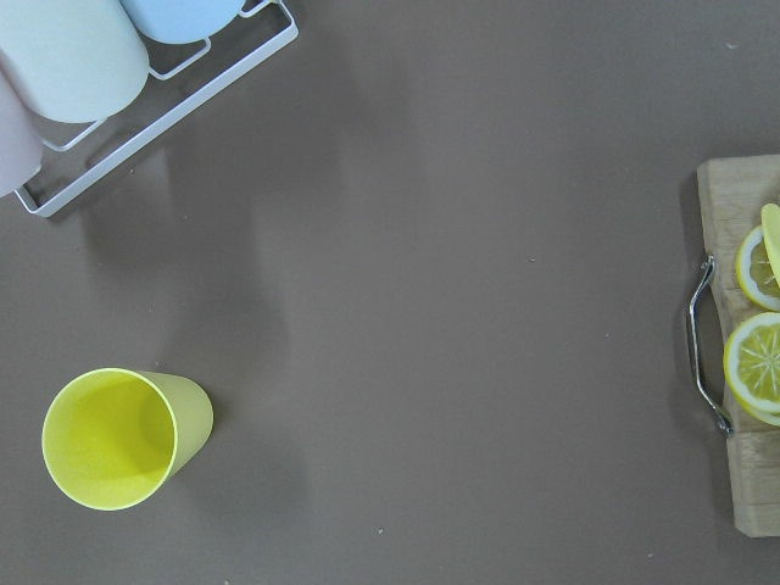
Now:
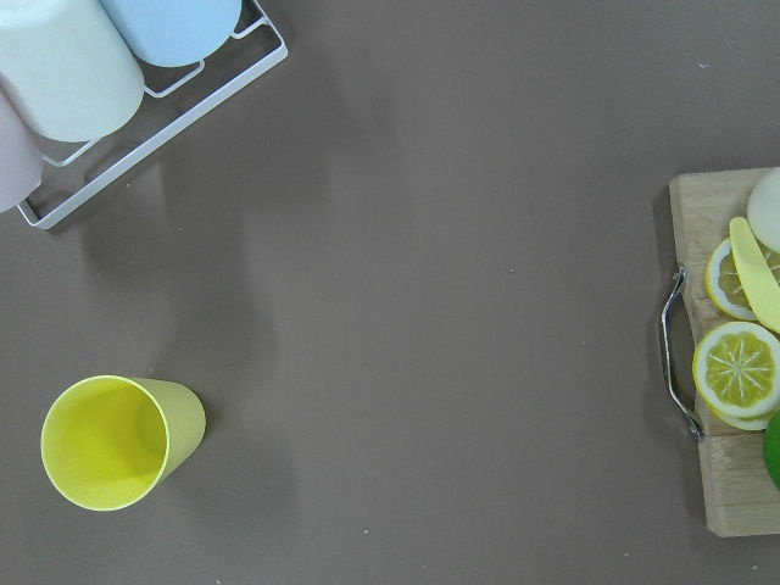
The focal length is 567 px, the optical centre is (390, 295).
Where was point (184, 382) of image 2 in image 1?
[191, 376]
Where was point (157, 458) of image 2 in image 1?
[164, 455]
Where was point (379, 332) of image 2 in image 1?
[394, 324]
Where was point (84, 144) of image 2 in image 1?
[86, 127]
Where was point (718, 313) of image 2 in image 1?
[749, 304]
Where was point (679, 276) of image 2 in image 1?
[708, 265]
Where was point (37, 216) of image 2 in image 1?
[36, 203]
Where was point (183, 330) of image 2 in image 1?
[189, 322]
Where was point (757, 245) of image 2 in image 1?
out of view
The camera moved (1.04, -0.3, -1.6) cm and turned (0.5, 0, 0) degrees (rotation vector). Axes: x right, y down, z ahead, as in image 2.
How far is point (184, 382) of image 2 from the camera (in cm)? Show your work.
Same point in image 1: (191, 376)
Lens distortion: small
Corrected for the turn = (191, 376) rotated by (-0.5, 0, 0) degrees = (191, 381)
Shift in x = 191 - 184 = 7 px, too small to triangulate
Estimated depth ≈ 40.5 cm
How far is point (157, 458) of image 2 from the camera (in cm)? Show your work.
Same point in image 1: (164, 455)
Lens distortion: small
Corrected for the turn = (164, 455) rotated by (-0.5, 0, 0) degrees = (163, 460)
Shift in x = 163 - 157 = 6 px, too small to triangulate
Estimated depth ≈ 39.7 cm
